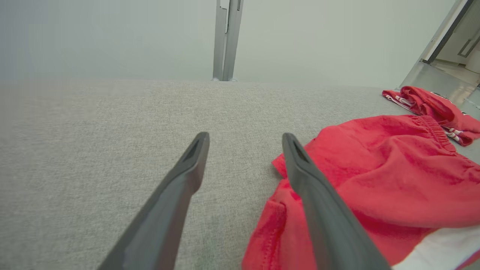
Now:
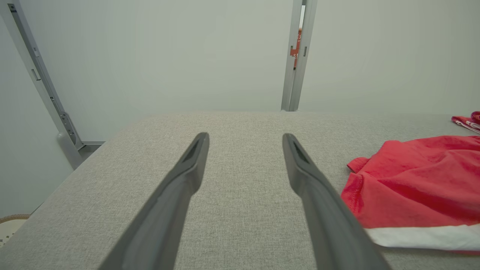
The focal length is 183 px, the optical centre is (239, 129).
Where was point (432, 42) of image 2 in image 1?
[369, 11]
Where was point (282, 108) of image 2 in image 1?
[214, 75]
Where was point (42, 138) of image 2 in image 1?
out of view
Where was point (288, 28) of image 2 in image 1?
out of view
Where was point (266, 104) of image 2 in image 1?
[195, 71]
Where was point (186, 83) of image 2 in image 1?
[74, 38]
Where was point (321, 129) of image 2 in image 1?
[247, 107]
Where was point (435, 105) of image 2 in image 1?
[362, 77]
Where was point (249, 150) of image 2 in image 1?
[131, 146]
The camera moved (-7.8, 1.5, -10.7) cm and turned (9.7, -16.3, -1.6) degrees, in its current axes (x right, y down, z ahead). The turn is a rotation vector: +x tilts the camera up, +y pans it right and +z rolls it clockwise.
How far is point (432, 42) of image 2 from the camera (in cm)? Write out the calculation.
In image 1: (369, 11)
Lens distortion: too large to triangulate
Depth by eye ≈ 67.0 cm
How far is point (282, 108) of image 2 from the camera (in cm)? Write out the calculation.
In image 1: (214, 75)
Lens distortion: small
With the camera's turn undone = (214, 75) rotated by (-9.7, 16.3, 1.6) degrees = (268, 108)
Parallax in x = 268 - 282 = -14 px
Pixels from centre = 268 - 239 = 29 px
Depth = (focal length × move right - pixels from centre × move ahead) / parallax = (183 × (-7.8) - 29 × (-10.7)) / (-14) = (-1427.4 - (-310.3)) / (-14) = -1117.1 / (-14) = 79.8 cm
